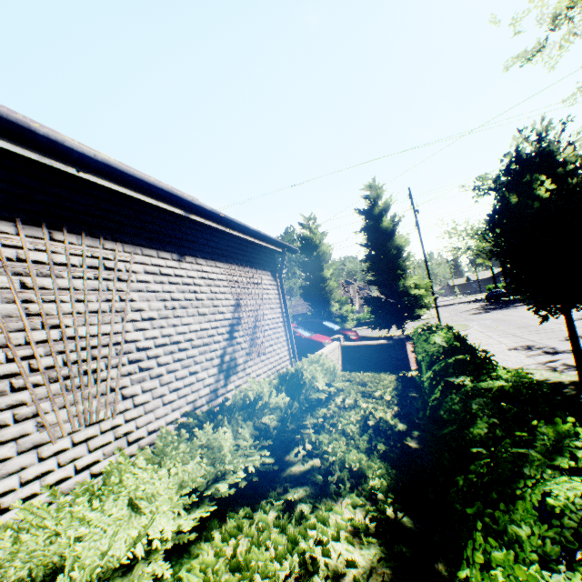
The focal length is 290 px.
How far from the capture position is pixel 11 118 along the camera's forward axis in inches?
87.5

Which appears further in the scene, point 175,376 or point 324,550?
point 175,376

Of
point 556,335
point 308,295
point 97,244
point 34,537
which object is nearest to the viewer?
point 34,537

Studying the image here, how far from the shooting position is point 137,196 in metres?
3.58

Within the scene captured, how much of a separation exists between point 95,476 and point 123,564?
875 mm

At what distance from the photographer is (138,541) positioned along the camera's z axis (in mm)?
2070

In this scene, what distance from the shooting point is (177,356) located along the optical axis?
3867 mm

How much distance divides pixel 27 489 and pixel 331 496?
2.81m

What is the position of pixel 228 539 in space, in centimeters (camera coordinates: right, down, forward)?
(-56, 223, 261)

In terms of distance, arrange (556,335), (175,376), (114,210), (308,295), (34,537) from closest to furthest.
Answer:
(34,537) < (114,210) < (175,376) < (556,335) < (308,295)

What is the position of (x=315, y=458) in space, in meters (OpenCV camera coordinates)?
(0.32, 2.26, 3.91)

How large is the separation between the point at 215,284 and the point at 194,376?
1.61 meters

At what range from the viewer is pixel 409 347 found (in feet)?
54.1

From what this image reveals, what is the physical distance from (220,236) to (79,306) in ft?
9.66

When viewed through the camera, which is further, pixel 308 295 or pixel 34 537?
pixel 308 295

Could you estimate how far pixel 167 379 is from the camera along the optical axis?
3.63 m

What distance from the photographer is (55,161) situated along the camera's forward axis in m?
2.64

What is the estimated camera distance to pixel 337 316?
2316cm

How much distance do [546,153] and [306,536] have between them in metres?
9.53

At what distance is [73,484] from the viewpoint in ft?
8.16

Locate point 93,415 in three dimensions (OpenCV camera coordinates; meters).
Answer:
(-1.85, 1.16, 2.72)

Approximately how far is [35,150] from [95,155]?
466 millimetres

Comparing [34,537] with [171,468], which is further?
[171,468]
